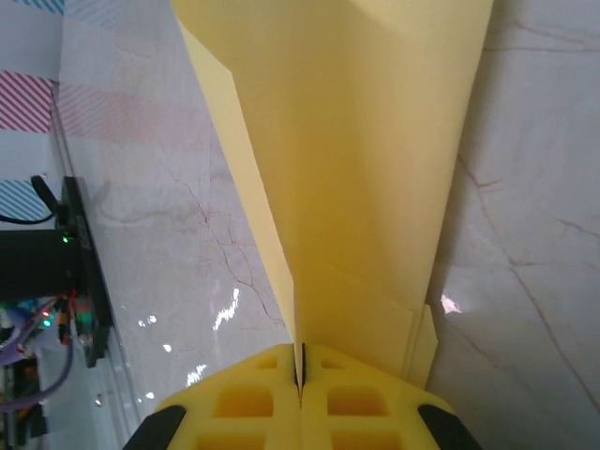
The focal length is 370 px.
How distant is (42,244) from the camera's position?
1.019ft

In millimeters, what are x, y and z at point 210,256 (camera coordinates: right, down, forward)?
(-34, 12, 149)

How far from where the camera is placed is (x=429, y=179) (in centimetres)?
7.0

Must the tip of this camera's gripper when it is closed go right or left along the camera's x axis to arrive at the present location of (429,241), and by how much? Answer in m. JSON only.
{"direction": "right", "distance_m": 0.025}

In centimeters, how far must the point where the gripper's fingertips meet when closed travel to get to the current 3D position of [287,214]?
3.9

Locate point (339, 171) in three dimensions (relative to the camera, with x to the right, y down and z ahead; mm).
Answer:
(10, -13, 84)

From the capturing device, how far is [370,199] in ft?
0.26

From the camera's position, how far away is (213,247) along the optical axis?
0.15m

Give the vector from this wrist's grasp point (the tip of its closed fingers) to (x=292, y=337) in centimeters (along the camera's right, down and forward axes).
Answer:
(-0.3, -0.3, 1.3)

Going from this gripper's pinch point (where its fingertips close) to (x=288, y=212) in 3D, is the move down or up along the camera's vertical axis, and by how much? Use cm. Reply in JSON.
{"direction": "up", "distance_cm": 3.9}

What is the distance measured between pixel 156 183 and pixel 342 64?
143 millimetres

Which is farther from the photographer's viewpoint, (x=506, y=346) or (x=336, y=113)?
(x=336, y=113)

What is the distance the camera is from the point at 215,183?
5.68 inches

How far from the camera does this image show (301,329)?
94mm

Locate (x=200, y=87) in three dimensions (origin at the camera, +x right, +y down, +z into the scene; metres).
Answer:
(-0.039, -0.057, 0.150)

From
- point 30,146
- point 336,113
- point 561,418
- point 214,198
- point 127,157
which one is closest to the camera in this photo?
point 561,418

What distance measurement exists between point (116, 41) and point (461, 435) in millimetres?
290

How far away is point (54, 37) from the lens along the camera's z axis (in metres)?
0.48

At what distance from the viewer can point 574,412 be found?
56 mm

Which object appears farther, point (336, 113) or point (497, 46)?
point (336, 113)

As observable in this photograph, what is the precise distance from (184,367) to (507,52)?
0.565 ft

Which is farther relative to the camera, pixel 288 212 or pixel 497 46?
pixel 288 212

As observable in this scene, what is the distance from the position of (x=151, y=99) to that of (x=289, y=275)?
0.15m

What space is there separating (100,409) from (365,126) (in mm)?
346

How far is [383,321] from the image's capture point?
3.10 inches

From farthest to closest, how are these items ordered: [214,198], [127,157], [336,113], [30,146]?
[30,146] → [127,157] → [214,198] → [336,113]

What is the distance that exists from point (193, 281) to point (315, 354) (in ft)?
0.31
